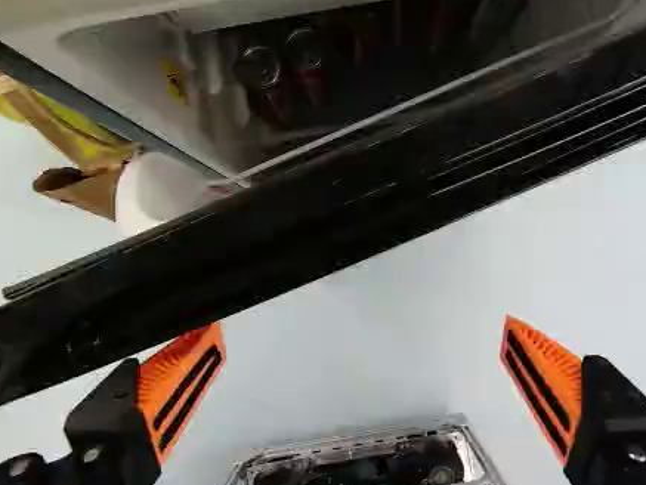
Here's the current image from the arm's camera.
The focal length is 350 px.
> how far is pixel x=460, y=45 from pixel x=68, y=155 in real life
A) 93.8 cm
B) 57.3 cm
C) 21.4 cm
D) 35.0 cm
A
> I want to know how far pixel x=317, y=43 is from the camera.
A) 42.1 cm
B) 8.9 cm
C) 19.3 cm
A
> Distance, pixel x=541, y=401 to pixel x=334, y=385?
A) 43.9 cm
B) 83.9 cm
B
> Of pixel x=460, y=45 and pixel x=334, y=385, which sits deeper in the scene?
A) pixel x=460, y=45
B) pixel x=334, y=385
B
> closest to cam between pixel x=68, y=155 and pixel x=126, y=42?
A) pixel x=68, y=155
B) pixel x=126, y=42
B
